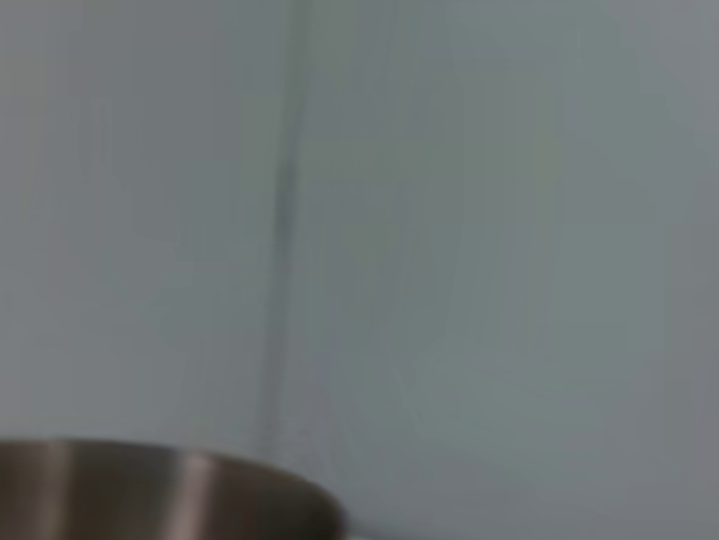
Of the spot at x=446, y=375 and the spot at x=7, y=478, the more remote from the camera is the spot at x=446, y=375.
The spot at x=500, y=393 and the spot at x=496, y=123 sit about 13.6 centimetres from each other.
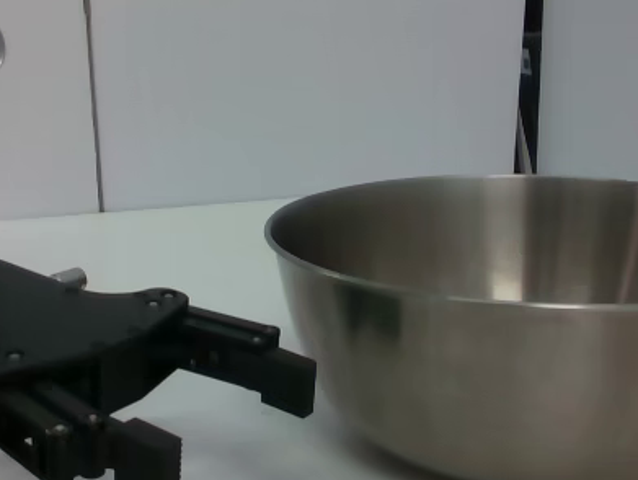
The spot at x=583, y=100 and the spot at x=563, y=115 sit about 3.3 centimetres from each other.
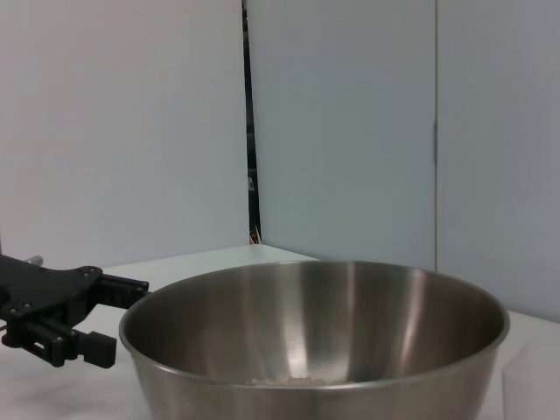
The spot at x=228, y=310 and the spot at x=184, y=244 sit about 52.3 centimetres from each other.
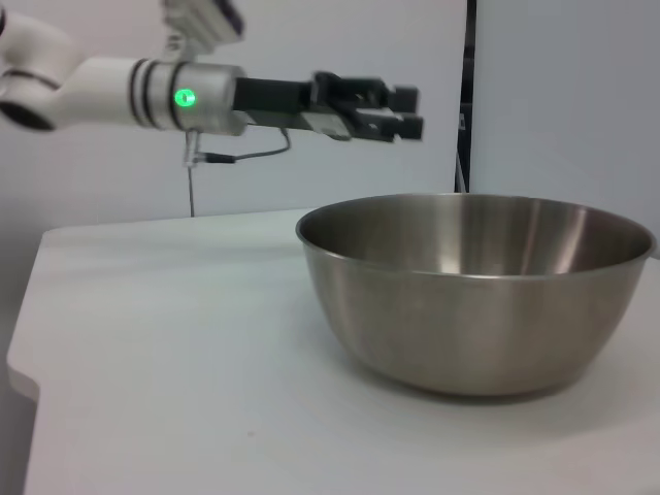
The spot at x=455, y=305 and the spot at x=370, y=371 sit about 11.9 centimetres from each other.
